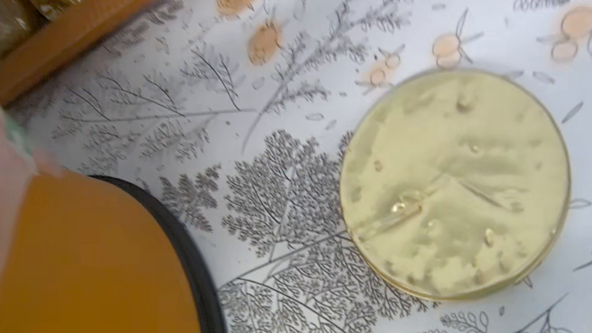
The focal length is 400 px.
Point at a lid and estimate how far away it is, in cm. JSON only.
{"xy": [456, 166], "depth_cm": 15.2}
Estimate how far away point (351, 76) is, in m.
0.189
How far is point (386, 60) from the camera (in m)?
0.184
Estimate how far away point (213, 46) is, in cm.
22.6
